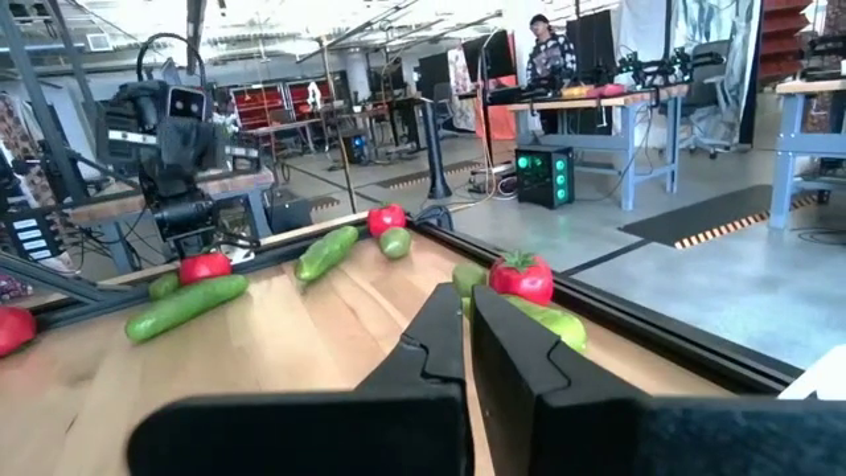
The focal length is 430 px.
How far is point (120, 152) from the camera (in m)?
0.48
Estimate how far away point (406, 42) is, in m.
5.01
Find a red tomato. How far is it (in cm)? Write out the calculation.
Position in the image: (521, 273)
Edge pixels: (492, 267), (553, 284)
Apparent size = sqrt((553 - 492)^2 + (284 - 267)^2) = 63 px
Physical size ≈ 6.4 cm
Distance = focal length * physical size / apparent size = 430 * 6.4 / 63 = 43.7 cm
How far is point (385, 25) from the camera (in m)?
4.94
